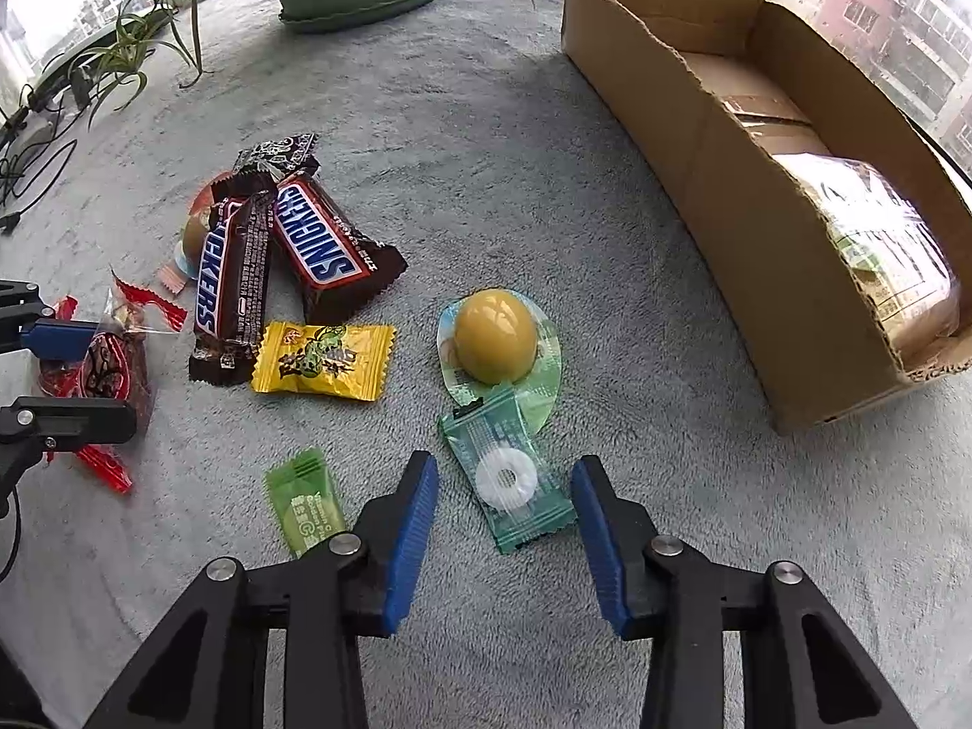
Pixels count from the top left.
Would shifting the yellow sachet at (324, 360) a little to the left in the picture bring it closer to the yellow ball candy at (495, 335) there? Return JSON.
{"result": "no"}
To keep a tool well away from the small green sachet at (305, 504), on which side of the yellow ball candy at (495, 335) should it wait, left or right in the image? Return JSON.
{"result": "right"}
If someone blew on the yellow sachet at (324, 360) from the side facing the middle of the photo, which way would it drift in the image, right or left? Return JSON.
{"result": "left"}
